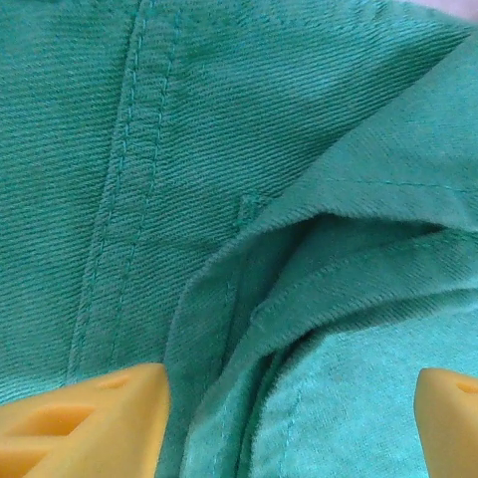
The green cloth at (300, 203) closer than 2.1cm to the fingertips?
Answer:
no
